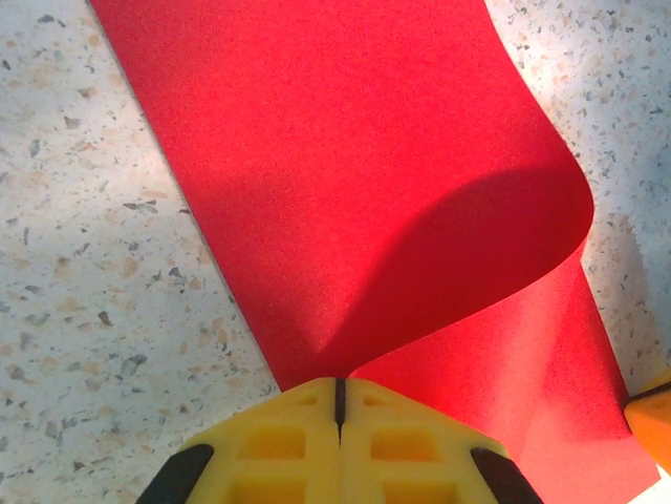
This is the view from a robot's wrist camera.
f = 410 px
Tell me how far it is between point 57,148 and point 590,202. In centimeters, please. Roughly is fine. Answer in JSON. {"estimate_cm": 14}
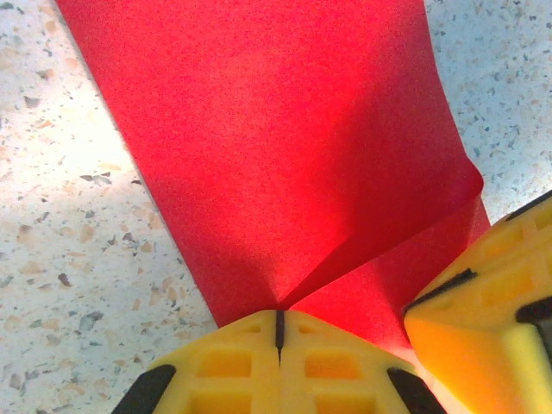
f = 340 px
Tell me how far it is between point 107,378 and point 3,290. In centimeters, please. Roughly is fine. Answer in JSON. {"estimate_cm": 3}
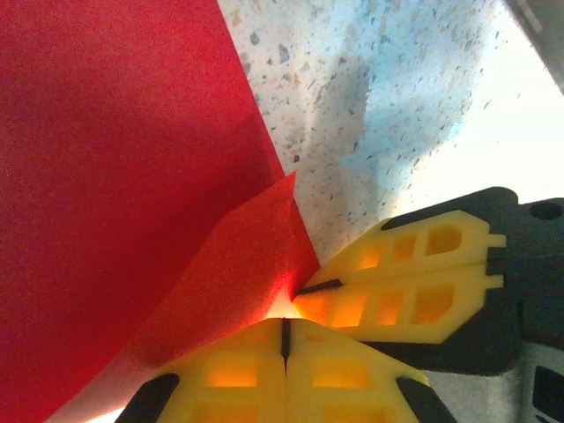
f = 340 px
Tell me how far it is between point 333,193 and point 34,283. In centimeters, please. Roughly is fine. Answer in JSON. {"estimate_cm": 8}
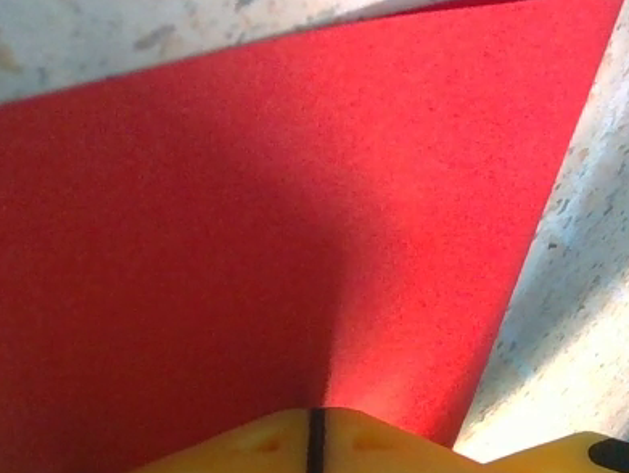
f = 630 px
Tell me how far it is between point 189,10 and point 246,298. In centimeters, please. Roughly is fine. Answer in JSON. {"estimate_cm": 3}
